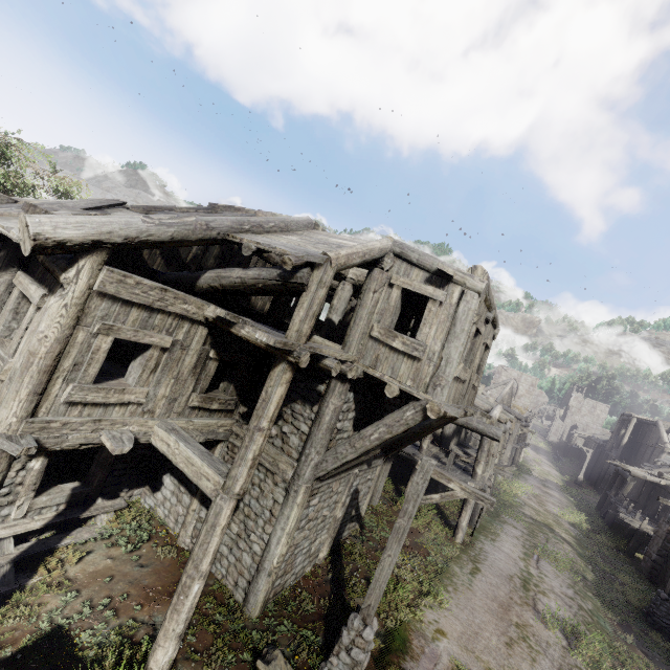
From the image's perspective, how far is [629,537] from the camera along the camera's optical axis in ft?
73.9

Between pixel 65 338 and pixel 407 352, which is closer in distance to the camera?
pixel 65 338

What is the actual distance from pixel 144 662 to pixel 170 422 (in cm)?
410

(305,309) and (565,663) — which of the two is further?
(565,663)

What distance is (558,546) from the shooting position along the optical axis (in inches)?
668

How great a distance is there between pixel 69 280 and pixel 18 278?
1.75 metres

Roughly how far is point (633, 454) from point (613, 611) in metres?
39.7

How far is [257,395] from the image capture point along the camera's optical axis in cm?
885

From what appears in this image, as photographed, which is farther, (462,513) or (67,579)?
(462,513)

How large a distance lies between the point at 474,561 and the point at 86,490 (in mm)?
12911

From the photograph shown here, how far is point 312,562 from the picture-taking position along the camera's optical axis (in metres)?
9.46

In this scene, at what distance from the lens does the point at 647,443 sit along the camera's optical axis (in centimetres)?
3962

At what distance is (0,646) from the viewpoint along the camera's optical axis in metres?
5.70

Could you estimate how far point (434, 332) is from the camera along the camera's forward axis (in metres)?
7.17

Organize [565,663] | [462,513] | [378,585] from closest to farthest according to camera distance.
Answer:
[378,585], [565,663], [462,513]

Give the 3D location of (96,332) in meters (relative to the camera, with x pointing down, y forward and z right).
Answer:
(-0.04, 5.58, -3.97)

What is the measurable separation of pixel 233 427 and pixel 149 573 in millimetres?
3725

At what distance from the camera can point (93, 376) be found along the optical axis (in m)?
5.80

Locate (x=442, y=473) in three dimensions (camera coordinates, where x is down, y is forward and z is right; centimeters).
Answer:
(283, 684, 219)

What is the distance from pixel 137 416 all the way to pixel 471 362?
770 centimetres

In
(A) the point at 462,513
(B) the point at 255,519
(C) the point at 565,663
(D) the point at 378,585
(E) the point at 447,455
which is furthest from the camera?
(E) the point at 447,455

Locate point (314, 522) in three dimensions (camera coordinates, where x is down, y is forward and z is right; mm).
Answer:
(4943, 8812, -537)

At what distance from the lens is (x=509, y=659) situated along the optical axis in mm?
8578
